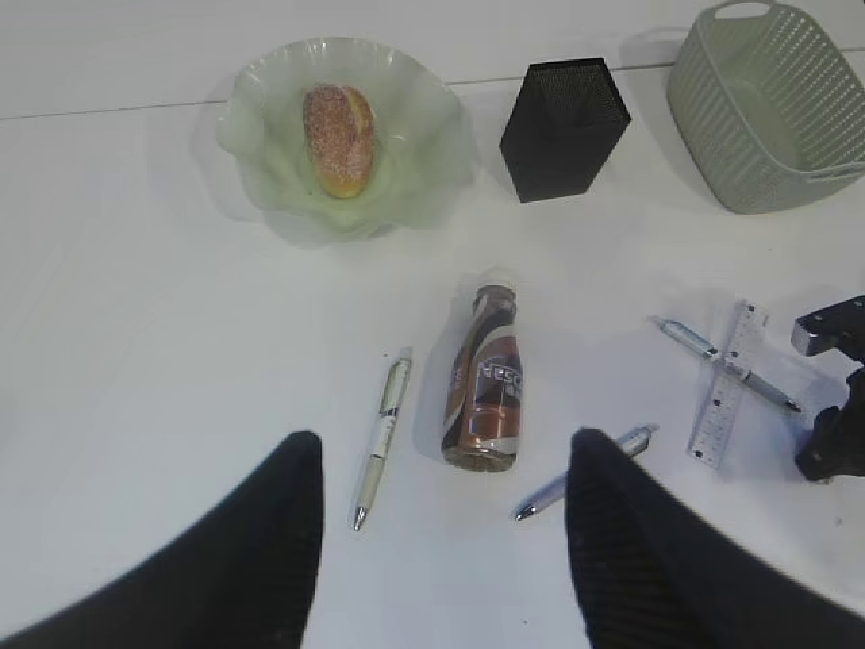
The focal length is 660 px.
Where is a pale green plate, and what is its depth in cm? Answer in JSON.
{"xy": [425, 149], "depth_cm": 62.8}
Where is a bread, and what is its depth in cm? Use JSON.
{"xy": [338, 115], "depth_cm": 56.9}
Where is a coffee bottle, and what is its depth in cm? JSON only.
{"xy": [484, 398], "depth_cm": 49.0}
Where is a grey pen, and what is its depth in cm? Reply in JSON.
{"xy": [398, 377], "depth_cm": 53.7}
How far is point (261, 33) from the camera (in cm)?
68.1
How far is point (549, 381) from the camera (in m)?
0.566
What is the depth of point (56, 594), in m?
0.444
